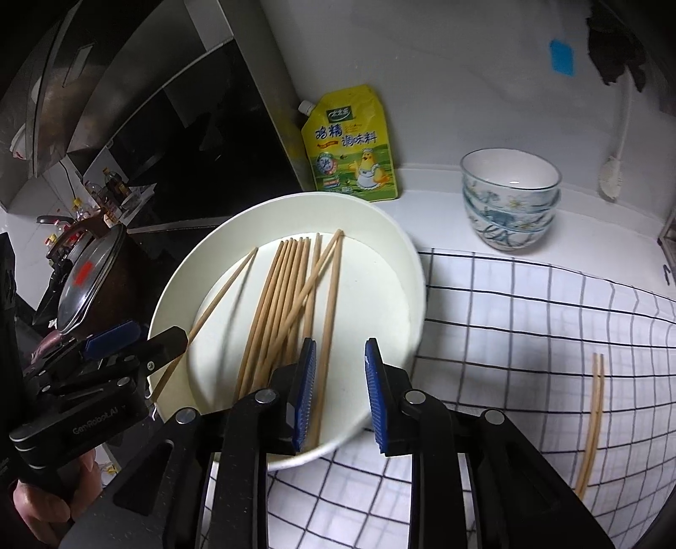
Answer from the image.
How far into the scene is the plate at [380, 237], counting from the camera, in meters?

Depth: 0.258 m.

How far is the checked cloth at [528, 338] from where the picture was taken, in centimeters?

20.4 cm.

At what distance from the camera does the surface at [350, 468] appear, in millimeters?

I'd say 186 mm.

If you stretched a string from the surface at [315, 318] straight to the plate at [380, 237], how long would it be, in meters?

~0.104 m

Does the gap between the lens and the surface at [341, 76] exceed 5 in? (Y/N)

Y

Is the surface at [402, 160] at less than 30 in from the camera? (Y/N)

Y

